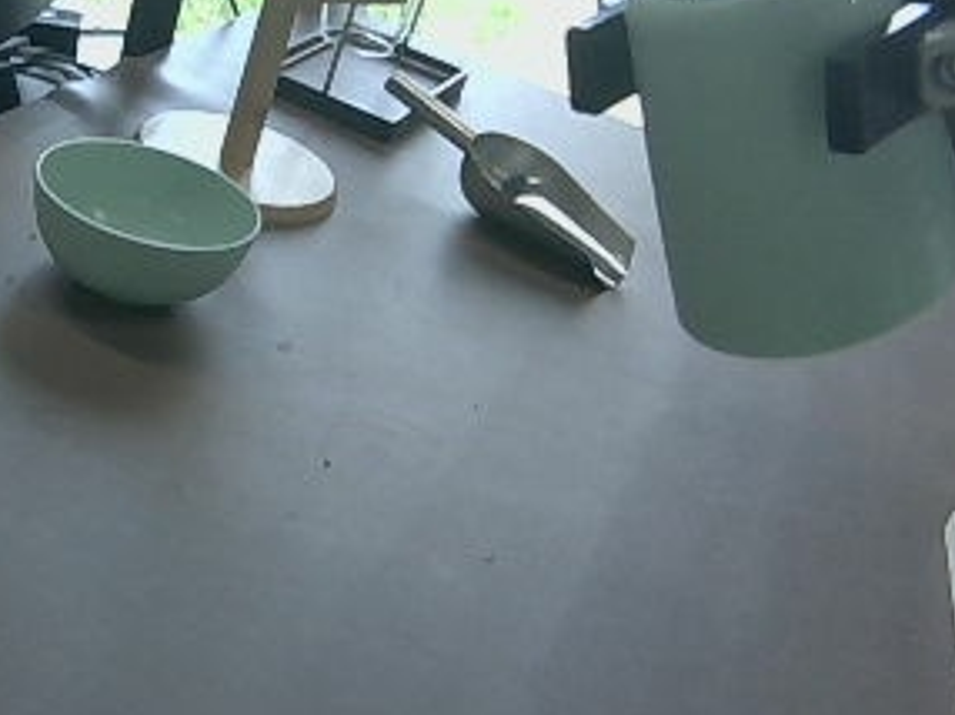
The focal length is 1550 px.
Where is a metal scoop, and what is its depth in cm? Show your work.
Position in the image: (519, 188)
Endpoints: (483, 216), (526, 144)
Span in pixels = √((526 - 483)² + (216 - 144)²) = 84 px
Physical span ≈ 6.9 cm
Distance from the camera = focal length · physical span / span in pixels = 1550 · 6.9 / 84 = 127.3 cm
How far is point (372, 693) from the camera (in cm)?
71.1
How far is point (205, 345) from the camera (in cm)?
99.7
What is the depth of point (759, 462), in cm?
107.1
